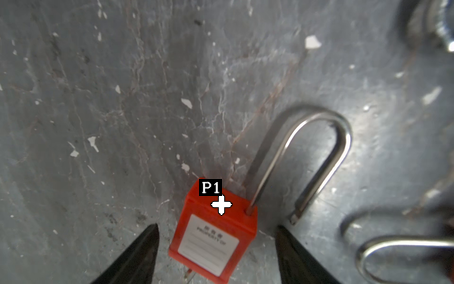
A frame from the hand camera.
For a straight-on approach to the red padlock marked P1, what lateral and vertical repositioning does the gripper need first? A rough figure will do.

right: 0 cm, up: 2 cm

